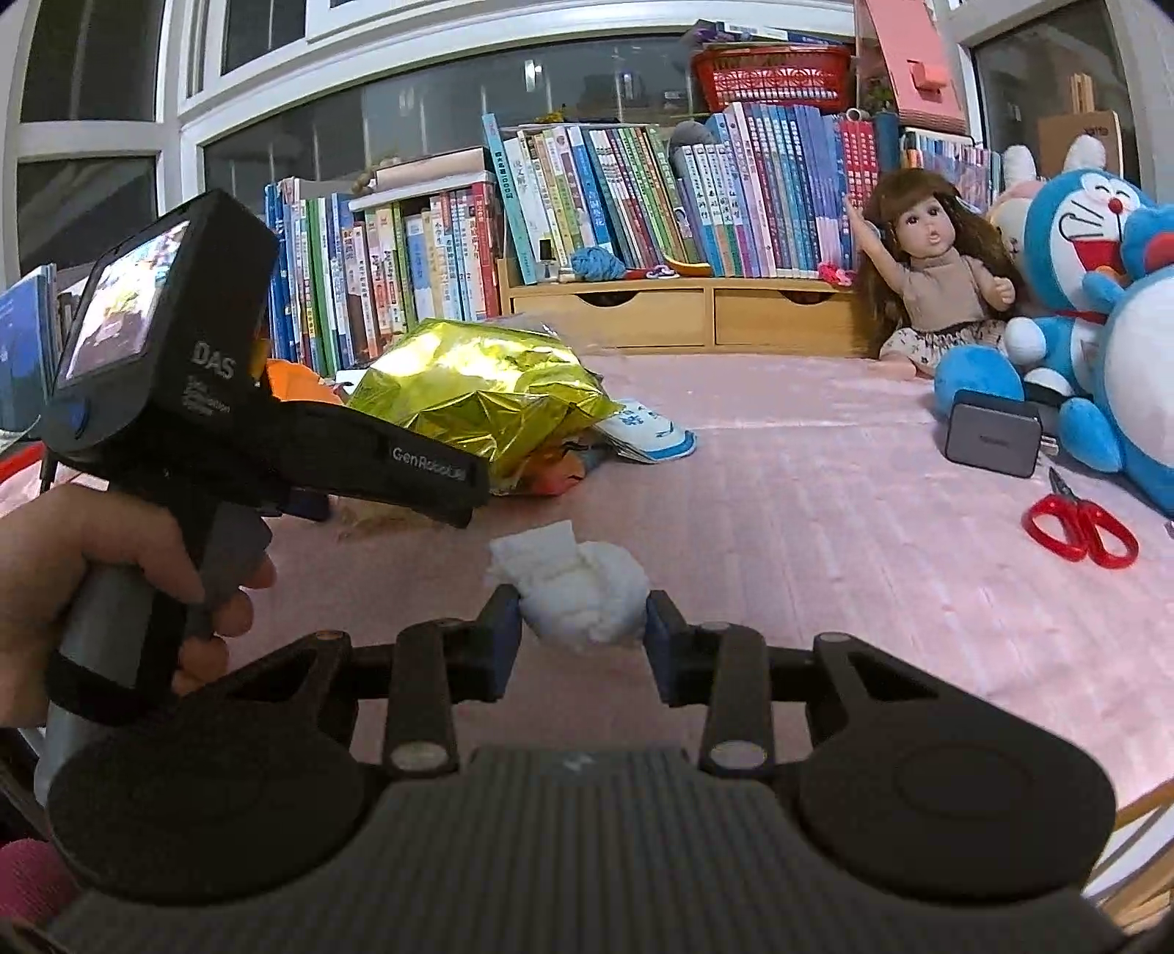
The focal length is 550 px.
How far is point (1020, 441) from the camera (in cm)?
26.4
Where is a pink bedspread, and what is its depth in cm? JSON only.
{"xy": [817, 508], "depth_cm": 26.2}
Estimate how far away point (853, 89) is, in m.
0.539
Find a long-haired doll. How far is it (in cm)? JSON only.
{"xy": [935, 276], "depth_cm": 46.1}
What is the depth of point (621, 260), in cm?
68.9
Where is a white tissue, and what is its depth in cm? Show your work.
Pixel: (585, 594)
Opposite edges: (520, 594), (645, 573)
Span in the image = √((645 - 520)² + (594 - 573)²) = 127 px
Actual span ≈ 3.0 cm
Distance from the camera = focal length × actual span / span in the image = 550 × 3.0 / 127 = 13.0 cm
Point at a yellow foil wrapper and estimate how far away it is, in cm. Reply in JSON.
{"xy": [495, 392], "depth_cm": 26.8}
